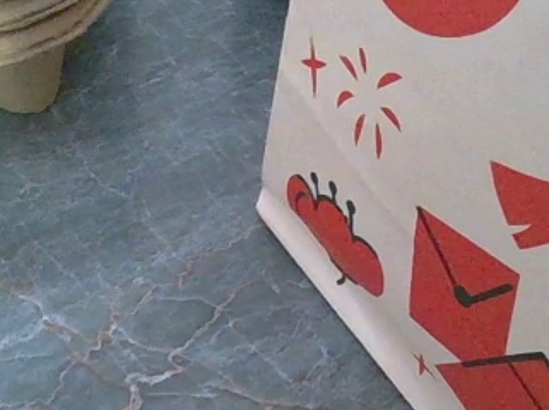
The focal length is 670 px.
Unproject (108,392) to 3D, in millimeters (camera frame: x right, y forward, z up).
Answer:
(-41, 163, -46)

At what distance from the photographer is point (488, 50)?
106 mm

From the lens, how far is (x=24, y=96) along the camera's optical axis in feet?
0.667

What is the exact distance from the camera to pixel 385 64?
0.412ft

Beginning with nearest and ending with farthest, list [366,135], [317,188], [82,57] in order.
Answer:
1. [366,135]
2. [317,188]
3. [82,57]

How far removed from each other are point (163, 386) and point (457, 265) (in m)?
0.080

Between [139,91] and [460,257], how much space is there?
0.439ft

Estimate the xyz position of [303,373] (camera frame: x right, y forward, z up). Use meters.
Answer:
(0.008, 0.170, -0.044)

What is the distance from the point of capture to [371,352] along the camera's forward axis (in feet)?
0.559

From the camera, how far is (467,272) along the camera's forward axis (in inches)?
4.97

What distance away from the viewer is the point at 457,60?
0.366 feet

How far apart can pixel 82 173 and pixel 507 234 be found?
131 mm

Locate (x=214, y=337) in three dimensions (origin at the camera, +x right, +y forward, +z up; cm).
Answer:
(-1.6, 17.4, -3.5)

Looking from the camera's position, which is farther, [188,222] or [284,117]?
[188,222]

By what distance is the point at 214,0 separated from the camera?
254 millimetres

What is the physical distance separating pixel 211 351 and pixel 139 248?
1.46 inches

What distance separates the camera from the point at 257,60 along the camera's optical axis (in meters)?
0.238

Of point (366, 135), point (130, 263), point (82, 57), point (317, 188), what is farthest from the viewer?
point (82, 57)

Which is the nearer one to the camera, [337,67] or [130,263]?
[337,67]

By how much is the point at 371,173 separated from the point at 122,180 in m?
0.090

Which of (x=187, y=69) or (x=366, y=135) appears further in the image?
(x=187, y=69)

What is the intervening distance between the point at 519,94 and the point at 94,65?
16.1cm

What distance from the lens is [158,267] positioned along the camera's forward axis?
185mm
